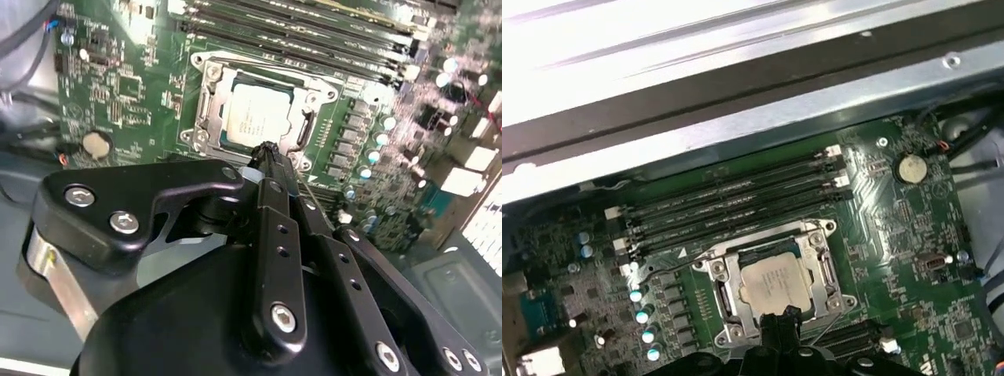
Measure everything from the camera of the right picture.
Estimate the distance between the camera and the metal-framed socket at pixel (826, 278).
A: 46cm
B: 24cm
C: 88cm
B
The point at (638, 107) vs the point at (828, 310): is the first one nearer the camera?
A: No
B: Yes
B
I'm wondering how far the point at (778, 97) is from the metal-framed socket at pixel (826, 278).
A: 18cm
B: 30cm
A
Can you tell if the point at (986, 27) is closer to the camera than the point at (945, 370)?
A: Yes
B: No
A
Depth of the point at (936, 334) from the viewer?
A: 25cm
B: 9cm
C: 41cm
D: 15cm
A
